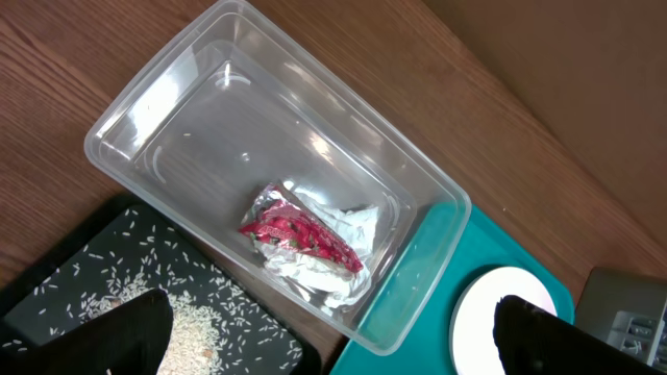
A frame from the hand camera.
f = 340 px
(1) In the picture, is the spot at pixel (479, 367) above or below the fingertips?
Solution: below
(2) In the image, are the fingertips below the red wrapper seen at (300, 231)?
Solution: yes
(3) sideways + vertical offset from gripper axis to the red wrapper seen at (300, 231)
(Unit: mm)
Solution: left: 33 millimetres; down: 115 millimetres
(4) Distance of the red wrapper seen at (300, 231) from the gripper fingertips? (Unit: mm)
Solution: approximately 244 millimetres
